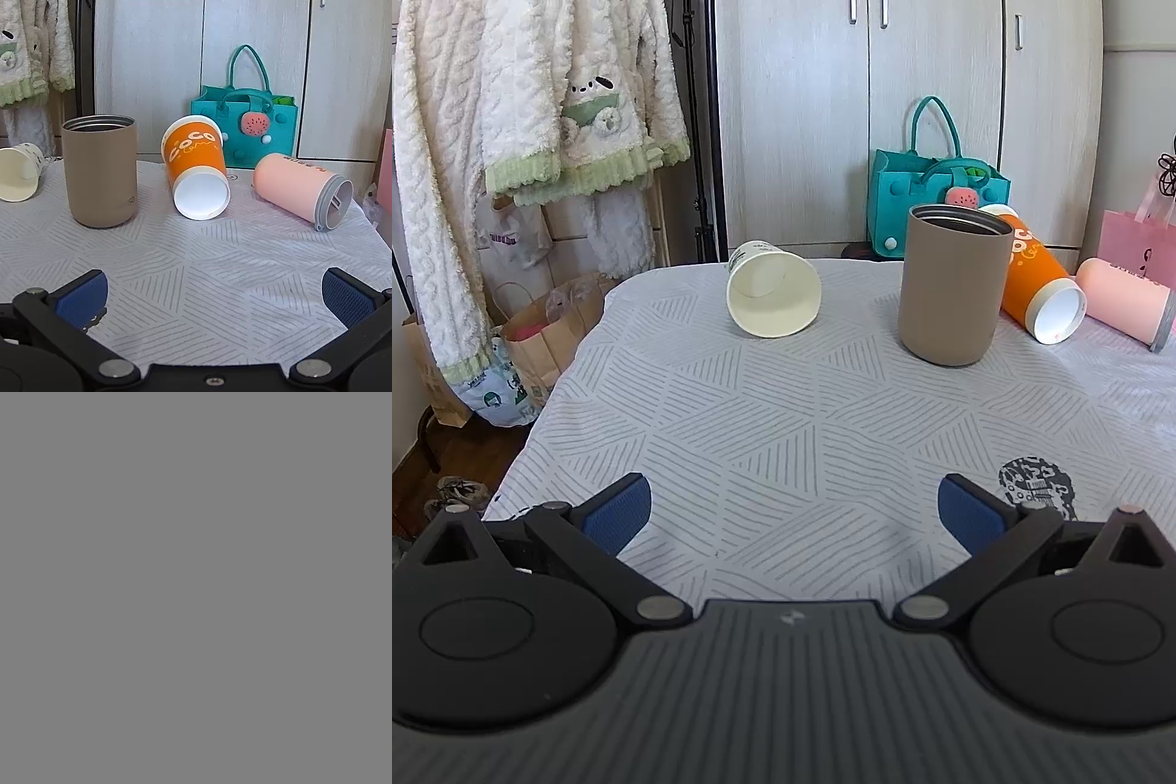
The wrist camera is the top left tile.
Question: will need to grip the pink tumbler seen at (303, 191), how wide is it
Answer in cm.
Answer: Around 5.9 centimetres.

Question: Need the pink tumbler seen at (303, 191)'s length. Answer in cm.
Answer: Around 12.0 centimetres.

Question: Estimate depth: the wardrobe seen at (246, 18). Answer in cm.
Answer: Around 96.6 centimetres.

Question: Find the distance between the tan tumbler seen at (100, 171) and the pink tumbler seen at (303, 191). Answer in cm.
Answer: Around 21.0 centimetres.

